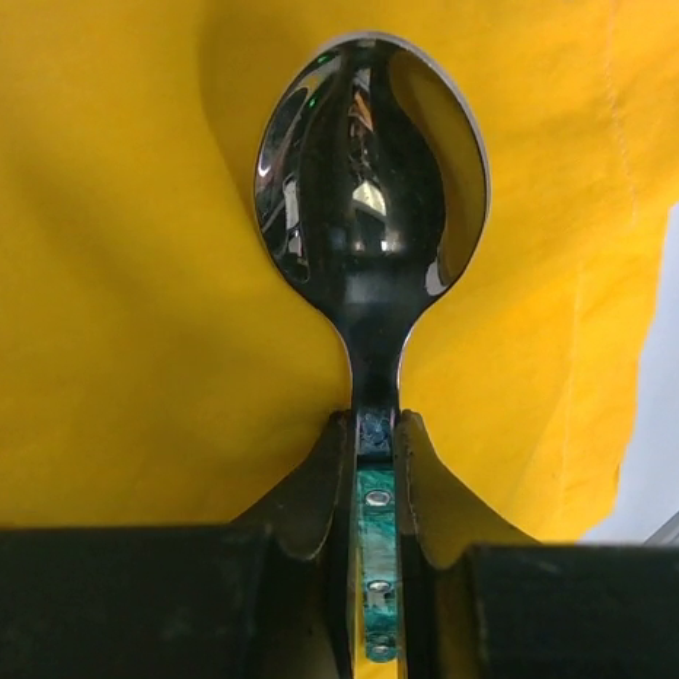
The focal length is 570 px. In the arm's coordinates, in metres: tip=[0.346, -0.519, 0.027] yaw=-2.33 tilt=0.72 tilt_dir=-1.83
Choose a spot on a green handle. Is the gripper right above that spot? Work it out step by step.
Green handle: at (378, 510)
Going straight down, the gripper lands at: (375, 423)
Offset right in the image: about -0.014 m
Offset up in the image: about -0.007 m
Image right, in the arm's axes = (cos(yaw), sin(yaw)) = (cos(-2.33), sin(-2.33)) = (-0.688, -0.725)
Image up, in the arm's axes = (-sin(yaw), cos(yaw)) = (0.725, -0.688)
Move = offset right * image right + offset up * image up = -0.014 * (-0.688, -0.725) + (-0.007) * (0.725, -0.688) = (0.005, 0.015) m
Goal = tip + move = (0.346, -0.519) + (0.005, 0.015) = (0.351, -0.504) m
Distance to move = sqrt(0.005^2 + 0.015^2) = 0.016 m
Lined up (within 0.02 m)? 0.016 < 0.02, so yes
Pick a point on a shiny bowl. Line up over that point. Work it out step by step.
Shiny bowl: at (372, 162)
Going straight down, the gripper lands at: (375, 423)
Offset right in the image: about -0.007 m
Offset up in the image: about 0.069 m
Image right, in the arm's axes = (cos(yaw), sin(yaw)) = (cos(-2.33), sin(-2.33)) = (-0.688, -0.725)
Image up, in the arm's axes = (-sin(yaw), cos(yaw)) = (0.725, -0.688)
Move = offset right * image right + offset up * image up = -0.007 * (-0.688, -0.725) + 0.069 * (0.725, -0.688) = (0.055, -0.042) m
Goal = tip + move = (0.346, -0.519) + (0.055, -0.042) = (0.401, -0.561) m
Distance to move = sqrt(0.055^2 + (-0.042)^2) = 0.069 m
Already lined up (within 0.02 m)? 0.069 >= 0.02, so no
